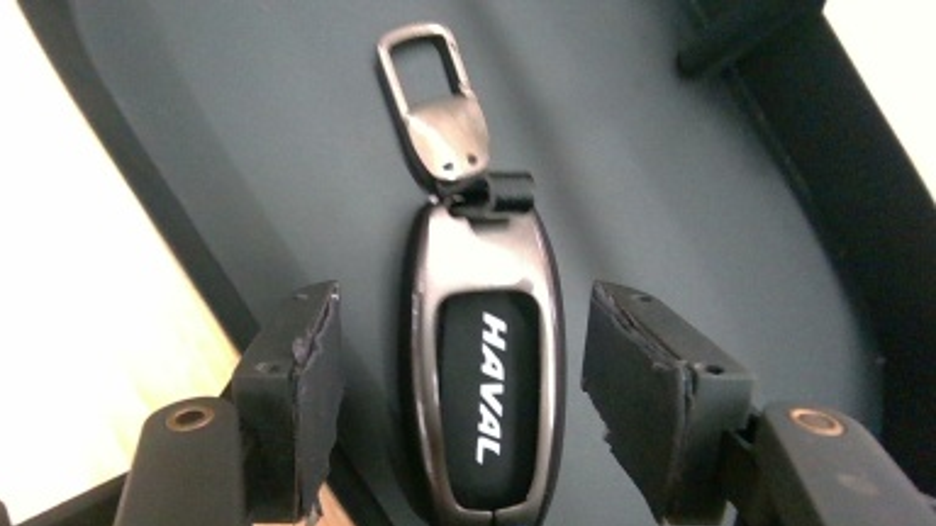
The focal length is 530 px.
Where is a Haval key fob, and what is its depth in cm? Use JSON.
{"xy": [486, 322], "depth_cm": 11.8}
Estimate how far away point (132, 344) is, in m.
0.14
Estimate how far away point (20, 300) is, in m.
0.13
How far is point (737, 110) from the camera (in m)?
0.15
